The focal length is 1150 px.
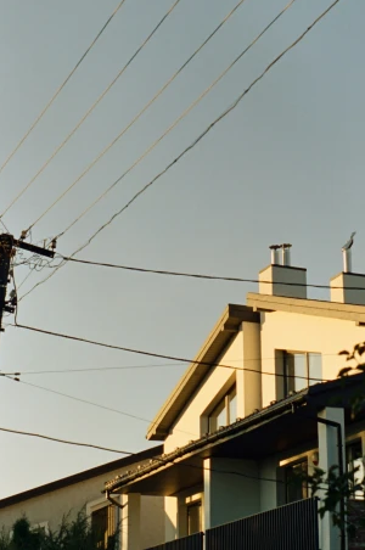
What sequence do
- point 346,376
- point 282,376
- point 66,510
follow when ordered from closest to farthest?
point 346,376
point 282,376
point 66,510

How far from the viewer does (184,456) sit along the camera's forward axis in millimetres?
26107

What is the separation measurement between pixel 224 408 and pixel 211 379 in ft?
2.68

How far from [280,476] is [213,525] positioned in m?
1.84

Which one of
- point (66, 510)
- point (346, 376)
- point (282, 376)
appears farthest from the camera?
point (66, 510)

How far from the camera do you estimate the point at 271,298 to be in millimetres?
26212

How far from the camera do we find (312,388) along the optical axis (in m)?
20.5

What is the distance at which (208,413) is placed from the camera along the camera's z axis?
97.4ft

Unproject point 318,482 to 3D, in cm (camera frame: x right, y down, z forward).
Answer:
(102, 157, 867)

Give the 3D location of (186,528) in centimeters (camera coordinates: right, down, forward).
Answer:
(12, 670, 3052)

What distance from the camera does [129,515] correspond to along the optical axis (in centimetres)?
3095

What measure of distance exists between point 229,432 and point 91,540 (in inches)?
171

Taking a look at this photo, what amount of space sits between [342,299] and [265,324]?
2938mm

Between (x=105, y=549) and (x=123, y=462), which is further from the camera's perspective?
(x=123, y=462)

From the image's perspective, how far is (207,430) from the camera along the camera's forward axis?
2978 cm

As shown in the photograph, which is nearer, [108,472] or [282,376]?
[282,376]

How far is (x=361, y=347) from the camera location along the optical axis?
8.51 metres

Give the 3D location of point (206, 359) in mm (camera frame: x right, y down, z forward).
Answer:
(609, 2163, 29374)

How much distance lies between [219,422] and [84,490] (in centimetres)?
815

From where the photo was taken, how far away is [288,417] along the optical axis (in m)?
22.2

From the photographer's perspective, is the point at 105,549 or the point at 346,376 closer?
the point at 346,376

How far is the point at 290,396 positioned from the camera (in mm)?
21308

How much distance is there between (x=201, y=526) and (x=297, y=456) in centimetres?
597
